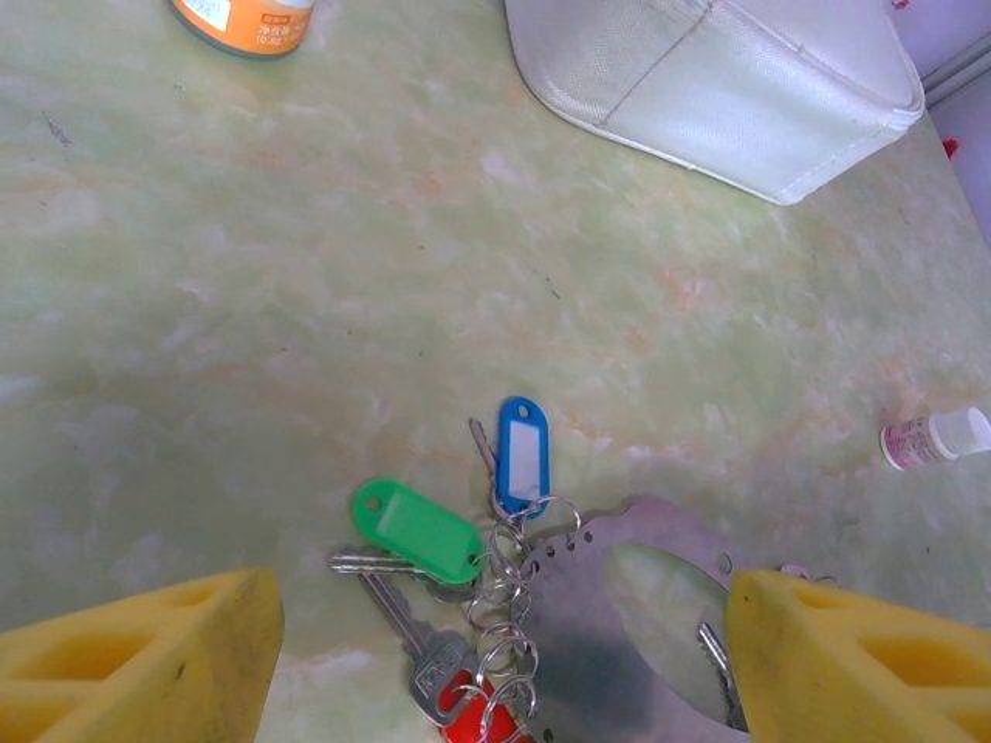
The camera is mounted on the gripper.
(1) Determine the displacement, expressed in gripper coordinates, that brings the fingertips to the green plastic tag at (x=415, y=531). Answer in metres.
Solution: Left by 0.029 m / down by 0.072 m / forward by 0.080 m
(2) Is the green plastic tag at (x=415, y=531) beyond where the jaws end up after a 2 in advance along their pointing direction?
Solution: Yes
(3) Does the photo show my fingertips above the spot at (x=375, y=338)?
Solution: No
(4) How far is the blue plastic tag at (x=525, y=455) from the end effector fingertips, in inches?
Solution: 5.5 in
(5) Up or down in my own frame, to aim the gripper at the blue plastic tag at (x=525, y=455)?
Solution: Down
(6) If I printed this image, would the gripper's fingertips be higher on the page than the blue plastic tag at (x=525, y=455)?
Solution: No
